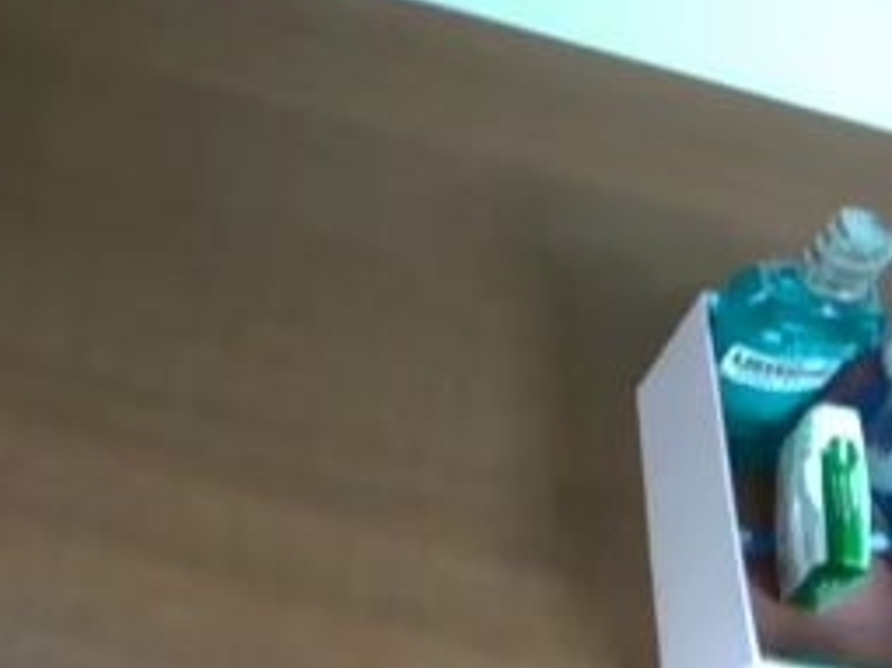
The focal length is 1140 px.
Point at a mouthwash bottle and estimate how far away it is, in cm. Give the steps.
Pixel: (795, 316)
Edges: (735, 279), (837, 369)
Size in pixels = √((837 - 735)² + (369 - 279)²) = 136 px
Physical size ≈ 6.6 cm
Distance from the camera = focal length × physical size / size in pixels = 1140 × 6.6 / 136 = 55.3 cm
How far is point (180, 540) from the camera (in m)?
0.529
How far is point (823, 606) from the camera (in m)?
0.561
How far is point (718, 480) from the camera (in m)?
0.514
